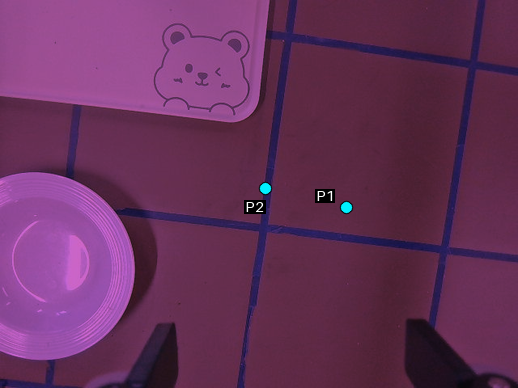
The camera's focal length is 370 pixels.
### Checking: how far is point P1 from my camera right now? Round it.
approx. 48 cm

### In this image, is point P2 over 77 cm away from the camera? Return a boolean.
false

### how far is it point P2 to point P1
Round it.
approx. 11 cm

